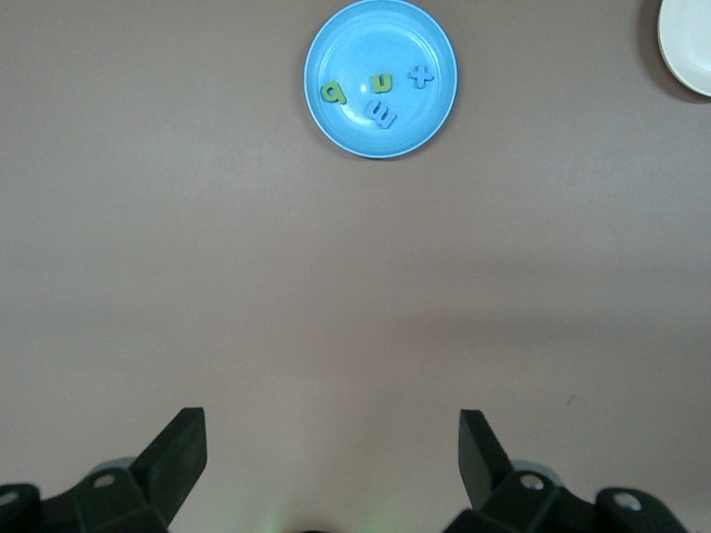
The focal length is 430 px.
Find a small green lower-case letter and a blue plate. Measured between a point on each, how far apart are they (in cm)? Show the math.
Small green lower-case letter: at (331, 91), depth: about 57.6 cm
Blue plate: at (381, 63), depth: about 57.5 cm
Gap in the image plane: about 7.7 cm
Depth gap = 57.6 - 57.5 = 0.1 cm
Total distance = sqrt(gap in the image plane^2 + depth gap^2) = sqrt(7.7^2 + 0.1^2) = 7.7 cm
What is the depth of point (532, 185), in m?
0.599
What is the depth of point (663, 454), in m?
0.656
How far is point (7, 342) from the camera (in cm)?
65.5
